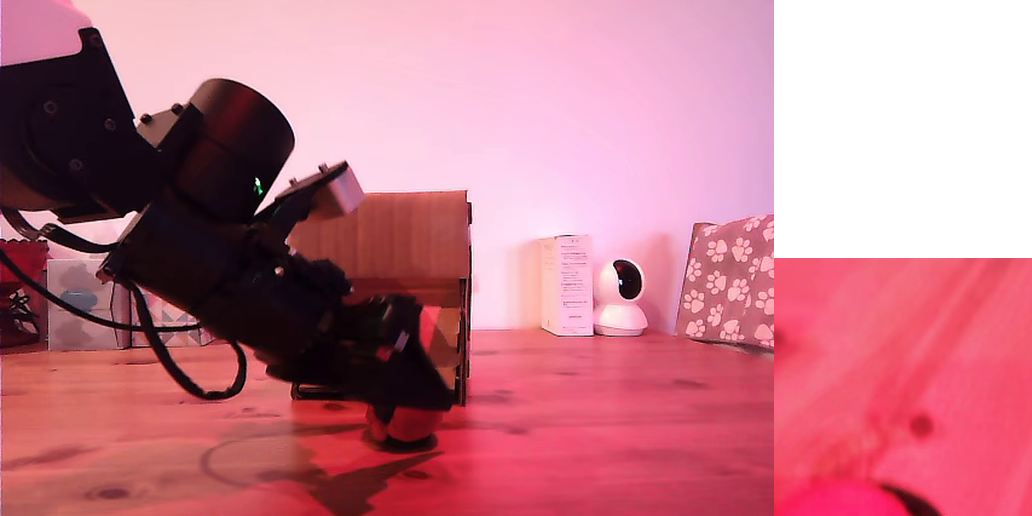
Q1. Tell me how far into the scene the point at column 868, row 410 sits, measured from the camera.
A1. around 7.6 in

Q2. What is the true 3D distance from the point at column 915, row 397 to the point at column 1028, row 266?
A2. around 4.6 in

Q3. Which is further off, the point at column 1028, row 266 or the point at column 903, row 394?
A3. the point at column 1028, row 266

Q4. Which is closer to where the photo was taken from, the point at column 789, row 269 or the point at column 898, row 370?
A4. the point at column 898, row 370

Q5. Estimate the camera's range to the point at column 915, row 397.
A5. around 7.9 in

Q6. From where this photo was taken, how far away is the point at column 925, row 369?
A6. around 8.4 in

